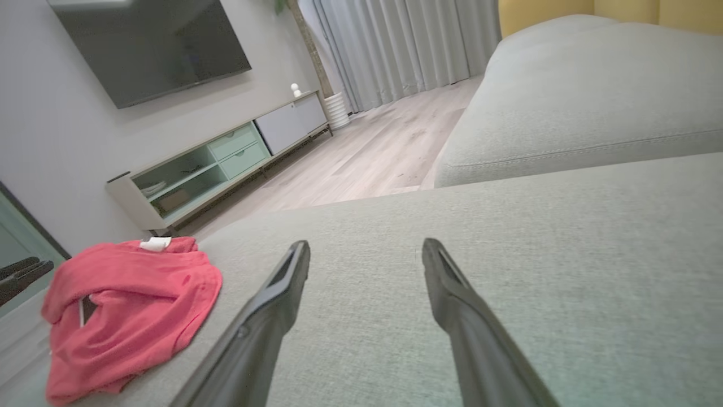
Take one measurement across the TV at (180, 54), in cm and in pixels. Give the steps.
Physical size ≈ 117.7 cm
Edge pixels: (82, 54), (244, 54)
Apparent size = 244 − 82 = 162 px
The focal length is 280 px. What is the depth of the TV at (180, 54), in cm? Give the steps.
Depth = focal length × physical size ÷ apparent size = 280 × 117.7 ÷ 162 = 203.4 cm
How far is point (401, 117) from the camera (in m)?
2.543
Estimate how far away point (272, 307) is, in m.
0.077
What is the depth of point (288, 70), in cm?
298.6
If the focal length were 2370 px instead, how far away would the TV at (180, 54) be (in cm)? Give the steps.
Depth = focal length × physical size ÷ apparent size = 2370 × 117.7 ÷ 162 = 1721.9 cm
